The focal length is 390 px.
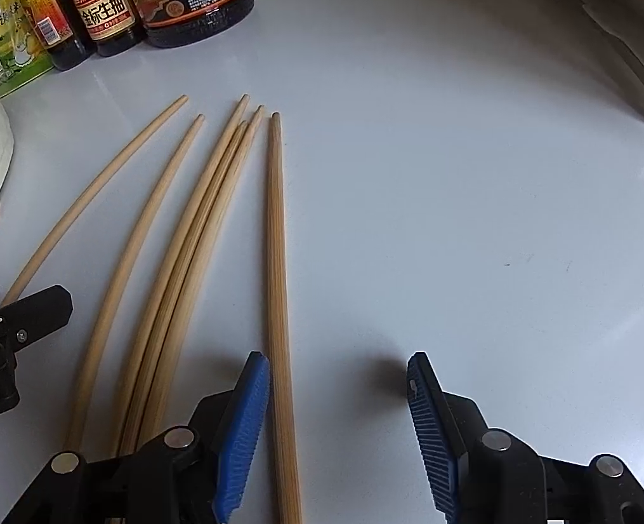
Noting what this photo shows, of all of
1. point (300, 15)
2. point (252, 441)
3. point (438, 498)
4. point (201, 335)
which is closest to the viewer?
point (438, 498)

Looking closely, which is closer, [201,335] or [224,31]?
[201,335]

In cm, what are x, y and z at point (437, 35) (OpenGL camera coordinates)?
(7.8, 15.8, -23.0)

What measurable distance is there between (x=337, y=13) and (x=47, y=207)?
0.252m

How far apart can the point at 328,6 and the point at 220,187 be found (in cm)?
21.1

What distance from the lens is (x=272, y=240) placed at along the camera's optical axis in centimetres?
15.7

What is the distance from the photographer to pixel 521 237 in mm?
144

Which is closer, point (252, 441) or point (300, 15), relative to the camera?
point (252, 441)

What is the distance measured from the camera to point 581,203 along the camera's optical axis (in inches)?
5.81

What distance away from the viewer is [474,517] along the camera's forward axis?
63 mm

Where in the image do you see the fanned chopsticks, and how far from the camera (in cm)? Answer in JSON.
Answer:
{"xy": [183, 256], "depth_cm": 15.6}

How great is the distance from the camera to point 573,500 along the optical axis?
59 millimetres

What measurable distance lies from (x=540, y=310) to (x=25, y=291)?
24.7 centimetres

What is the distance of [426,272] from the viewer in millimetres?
142

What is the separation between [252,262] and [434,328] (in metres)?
0.075

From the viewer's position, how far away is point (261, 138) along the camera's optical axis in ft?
0.635

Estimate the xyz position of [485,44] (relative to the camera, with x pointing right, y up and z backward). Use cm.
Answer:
(11.0, 14.9, -22.0)

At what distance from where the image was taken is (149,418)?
0.124 metres
